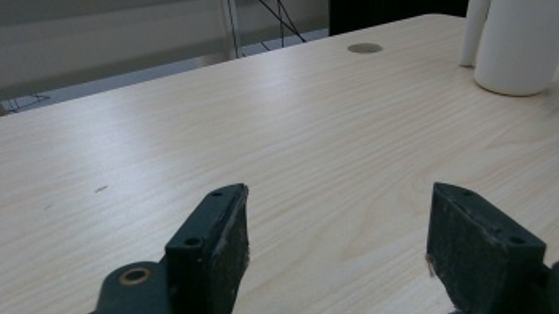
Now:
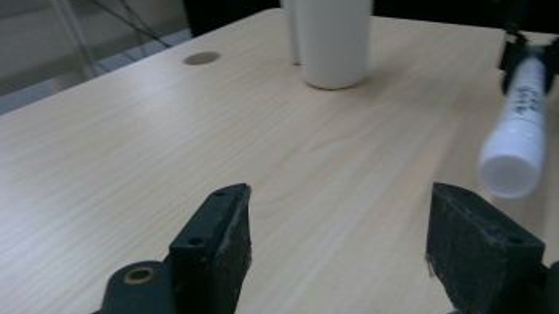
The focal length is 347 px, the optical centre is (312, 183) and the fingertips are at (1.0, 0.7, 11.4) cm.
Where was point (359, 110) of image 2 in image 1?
[541, 119]
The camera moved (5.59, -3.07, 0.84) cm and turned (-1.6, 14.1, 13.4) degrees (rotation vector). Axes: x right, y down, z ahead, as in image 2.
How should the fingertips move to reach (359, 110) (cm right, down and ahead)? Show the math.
In image 1: (541, 119)
Lens distortion: small
Without the rotation = (541, 119) rotated by (1.6, -14.1, -13.4) degrees = (416, 80)
Parallax in x = 416 - 359 = 57 px
Pixels from centre = 416 - 312 = 104 px
Depth = (focal length · move right - pixels from centre · move ahead) / parallax = (347 · 5.59 - 104 · 0.84) / 57 = (1939.73 - 87.36) / 57 = 1852.37 / 57 = 32.5 cm
Right of the camera = (x - centre x) · depth / focal length = (359 - 312) · 32.5 / 347 = 4.4 cm
Down from the camera = (y - centre y) · depth / focal length = (110 - 183) · 32.5 / 347 = -6.8 cm
Offset = (right, down, depth) - fingertips = (4.4, -6.8, 32.5) - (1.0, 0.7, 11.4) = (3.4, -7.5, 21.1) cm
Between the fingers? no
